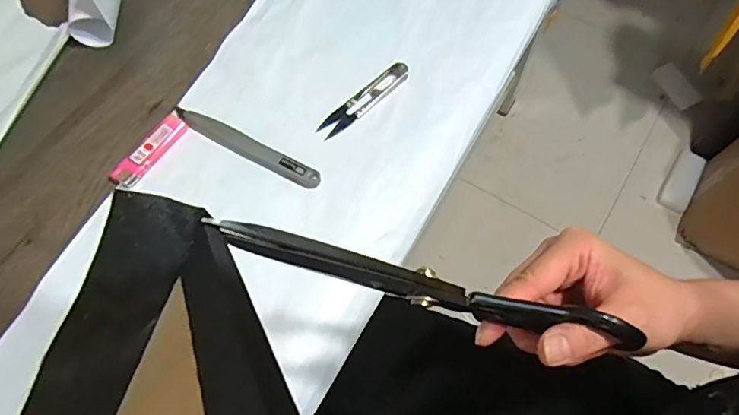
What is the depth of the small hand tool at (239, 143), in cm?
47.0
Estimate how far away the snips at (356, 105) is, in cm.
48.8
